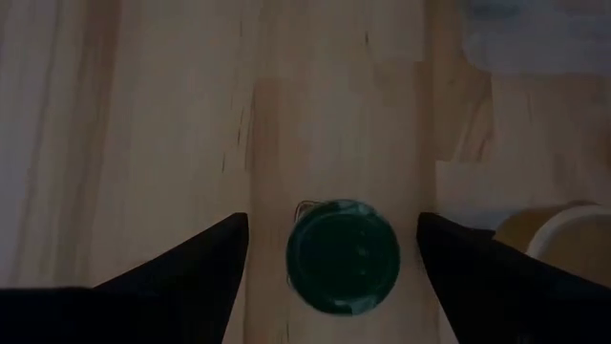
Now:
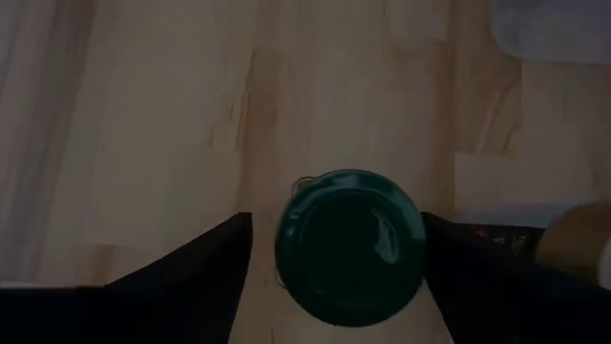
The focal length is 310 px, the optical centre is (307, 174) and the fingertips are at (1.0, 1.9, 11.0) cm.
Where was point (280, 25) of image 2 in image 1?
[277, 56]
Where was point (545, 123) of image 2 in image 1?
[515, 130]
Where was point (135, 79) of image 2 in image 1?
[154, 112]
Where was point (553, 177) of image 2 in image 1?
[524, 179]
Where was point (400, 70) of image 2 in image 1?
[384, 90]
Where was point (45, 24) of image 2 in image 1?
[74, 68]
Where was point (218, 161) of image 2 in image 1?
[230, 179]
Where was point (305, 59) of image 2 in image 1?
[301, 85]
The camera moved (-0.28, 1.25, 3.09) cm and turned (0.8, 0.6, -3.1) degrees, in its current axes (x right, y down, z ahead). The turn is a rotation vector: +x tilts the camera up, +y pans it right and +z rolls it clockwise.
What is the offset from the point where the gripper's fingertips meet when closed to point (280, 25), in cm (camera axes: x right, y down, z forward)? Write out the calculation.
In image 1: (277, 56)
Lens distortion: small
Without the rotation = (277, 56) rotated by (-0.8, -0.6, 3.1) degrees = (280, 59)
Shift in y = 59 - 25 = 34 px
Pixels from centre = 59 - 174 = -115 px
Depth = (focal length · move down - pixels from centre · move ahead) / shift = (310 · 1.25 - (-115) · 3.09) / 34 = (387.5 - (-355.35)) / 34 = 742.85 / 34 = 21.8 cm
Right of the camera = (x - centre x) · depth / focal length = (280 - 307) · 21.8 / 310 = -1.9 cm
Down from the camera = (y - centre y) · depth / focal length = (25 - 174) · 21.8 / 310 = -10.5 cm
Offset = (right, down, depth) - fingertips = (-1.9, -10.5, 21.8) - (1.0, 1.9, 11.0) = (-2.9, -12.4, 10.8) cm
Between the fingers? no
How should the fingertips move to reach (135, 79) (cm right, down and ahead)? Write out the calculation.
In image 1: (154, 112)
Lens distortion: small
Without the rotation = (154, 112) rotated by (-0.8, -0.6, 3.1) degrees = (154, 108)
Shift in y = 108 - 79 = 29 px
Pixels from centre = 108 - 174 = -66 px
Depth = (focal length · move down - pixels from centre · move ahead) / shift = (310 · 1.25 - (-66) · 3.09) / 29 = (387.5 - (-203.94)) / 29 = 591.44 / 29 = 20.4 cm
Right of the camera ≈ -11.5 cm
Down from the camera ≈ -6.3 cm
Offset = (right, down, depth) - fingertips = (-11.5, -6.3, 20.4) - (1.0, 1.9, 11.0) = (-12.5, -8.2, 9.4) cm
Between the fingers? no
